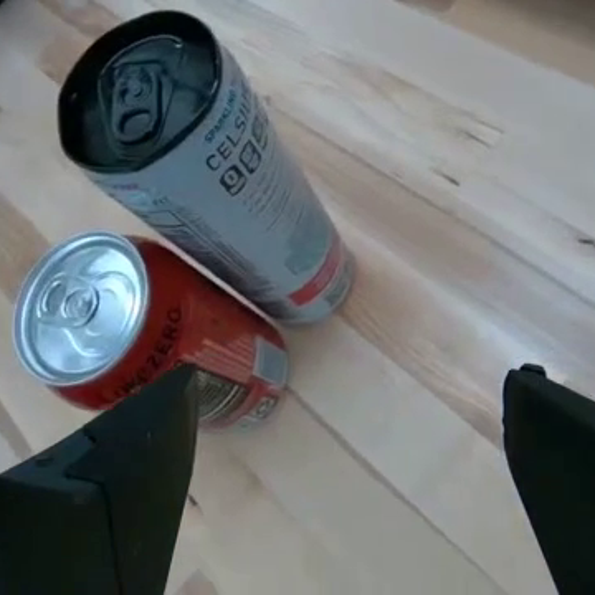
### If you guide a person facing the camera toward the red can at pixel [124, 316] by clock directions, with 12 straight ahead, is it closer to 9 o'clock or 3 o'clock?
3 o'clock

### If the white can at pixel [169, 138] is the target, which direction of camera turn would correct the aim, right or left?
left

